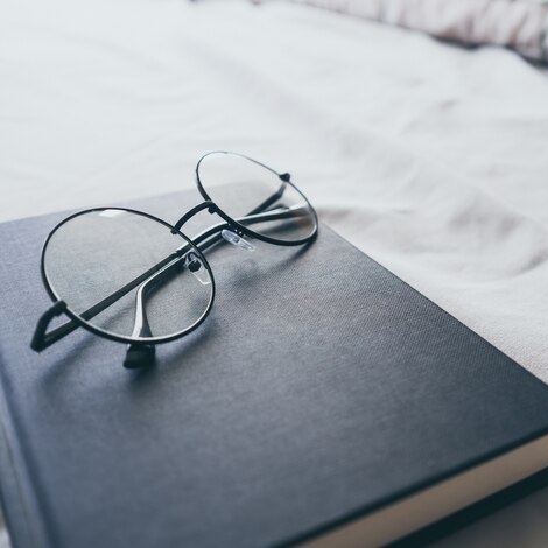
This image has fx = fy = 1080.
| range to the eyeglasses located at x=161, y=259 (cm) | 37 |
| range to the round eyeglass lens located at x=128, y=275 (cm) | 36 |
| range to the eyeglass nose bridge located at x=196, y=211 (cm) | 39 |
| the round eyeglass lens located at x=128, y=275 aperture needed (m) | 0.04 |
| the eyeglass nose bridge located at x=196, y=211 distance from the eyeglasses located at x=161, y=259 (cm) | 3 |
